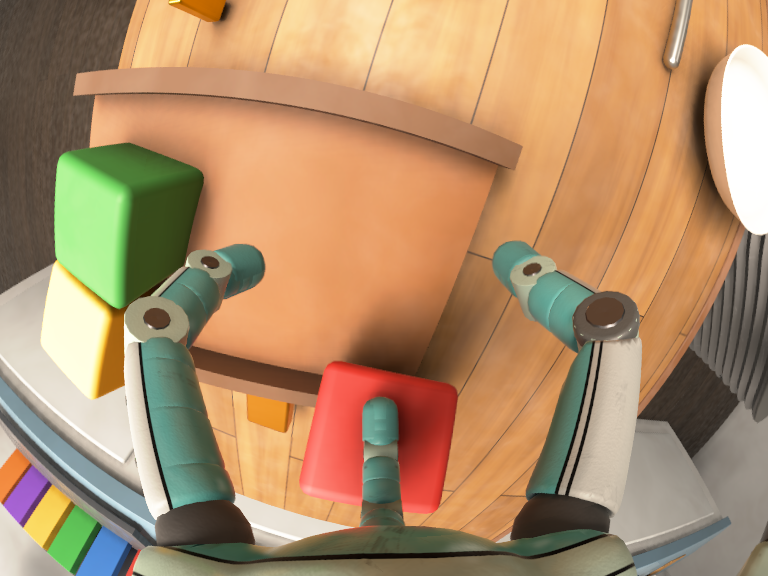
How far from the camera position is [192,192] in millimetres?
173

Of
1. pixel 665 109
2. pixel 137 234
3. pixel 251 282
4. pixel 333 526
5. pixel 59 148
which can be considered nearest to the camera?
pixel 251 282

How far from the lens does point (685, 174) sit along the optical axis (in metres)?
0.186

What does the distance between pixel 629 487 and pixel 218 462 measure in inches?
63.60

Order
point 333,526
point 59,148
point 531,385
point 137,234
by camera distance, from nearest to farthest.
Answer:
point 137,234, point 531,385, point 333,526, point 59,148

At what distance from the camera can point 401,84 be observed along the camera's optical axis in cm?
19.2

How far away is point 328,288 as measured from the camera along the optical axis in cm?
22.6

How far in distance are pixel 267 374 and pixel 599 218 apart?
30.4 cm

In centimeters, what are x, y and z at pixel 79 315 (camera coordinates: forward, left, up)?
(14.2, 20.2, -1.8)

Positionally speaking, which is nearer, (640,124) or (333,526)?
(640,124)

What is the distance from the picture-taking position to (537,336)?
268 mm

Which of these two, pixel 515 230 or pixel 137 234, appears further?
pixel 515 230

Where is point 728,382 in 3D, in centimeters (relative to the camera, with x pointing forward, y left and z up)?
(39.0, -78.2, -21.5)

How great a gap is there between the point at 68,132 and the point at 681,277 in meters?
2.209

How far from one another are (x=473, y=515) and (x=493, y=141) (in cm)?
54.3

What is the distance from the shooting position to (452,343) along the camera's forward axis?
0.278 metres

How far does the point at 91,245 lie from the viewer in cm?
12.5

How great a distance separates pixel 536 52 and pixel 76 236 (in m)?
0.329

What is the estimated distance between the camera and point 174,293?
74 millimetres

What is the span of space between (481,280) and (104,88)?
31.5 cm

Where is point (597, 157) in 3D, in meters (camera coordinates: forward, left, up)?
(0.197, -0.169, 0.103)

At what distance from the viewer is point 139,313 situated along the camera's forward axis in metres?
0.061
